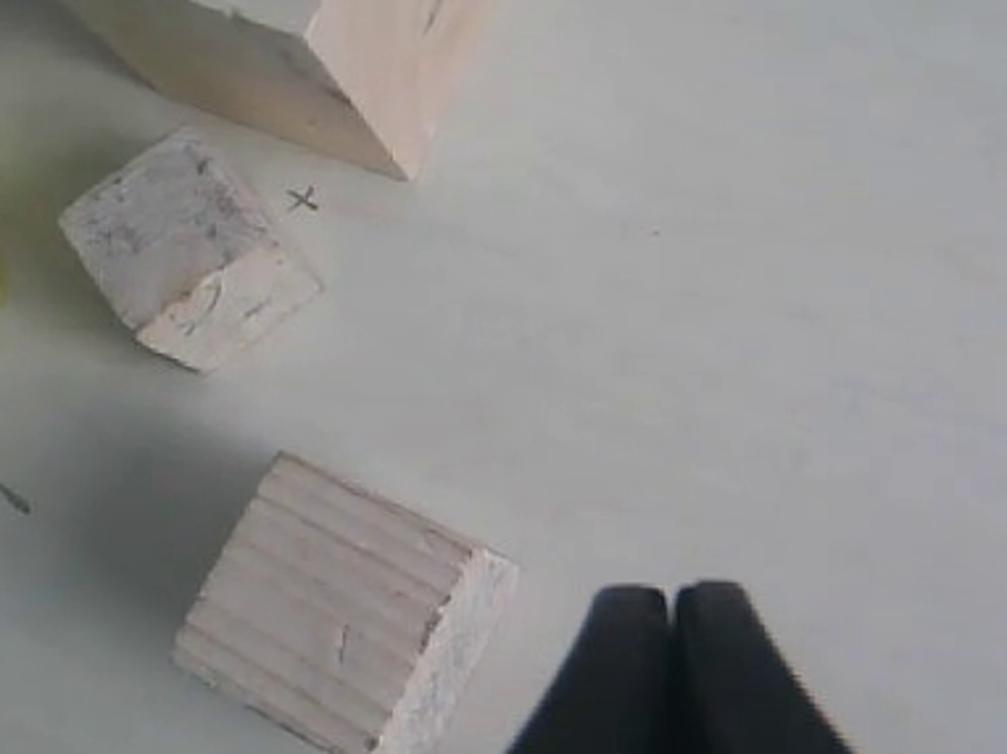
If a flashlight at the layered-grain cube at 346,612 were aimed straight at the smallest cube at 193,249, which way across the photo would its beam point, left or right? Left.
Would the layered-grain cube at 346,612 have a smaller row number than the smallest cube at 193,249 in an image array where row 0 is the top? No.
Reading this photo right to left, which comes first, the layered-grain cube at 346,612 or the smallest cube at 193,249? The layered-grain cube.
